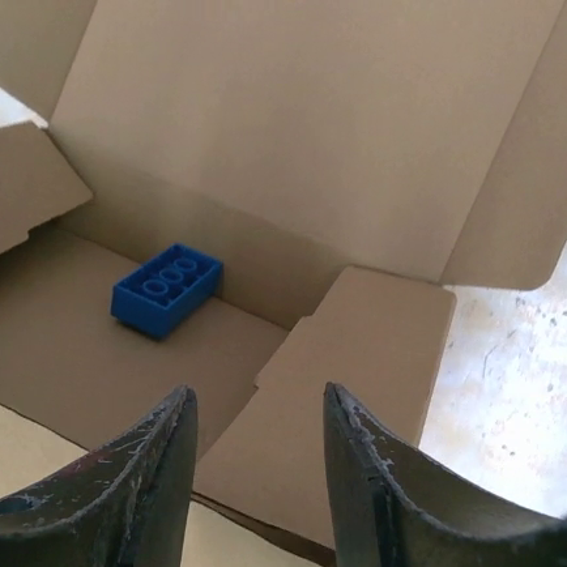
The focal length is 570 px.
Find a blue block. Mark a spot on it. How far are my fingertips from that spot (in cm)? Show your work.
Where the fingertips would meet: at (259, 395), depth ~ 14.9 cm
Blue block: at (166, 290), depth ~ 29.6 cm
Ahead = object depth - fingertip depth = 29.6 - 14.9 = 14.7 cm
Right of the fingertips ~ -5.3 cm
Down from the fingertips ~ -3.4 cm
Total distance = sqrt(ahead**2 + right**2 + down**2) = sqrt(14.7**2 + (-5.3)**2 + (-3.4)**2) = 16.0 cm
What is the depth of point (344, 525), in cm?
10.8
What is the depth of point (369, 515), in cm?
8.2
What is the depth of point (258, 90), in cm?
32.8
